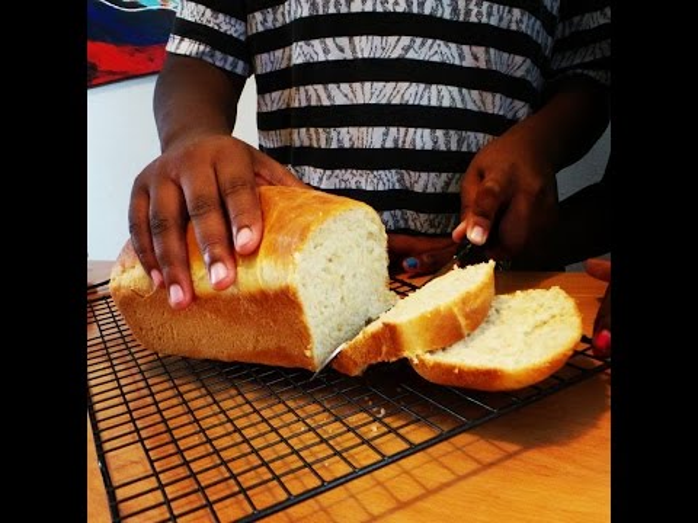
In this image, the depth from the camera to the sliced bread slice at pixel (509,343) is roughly 52 centimetres.
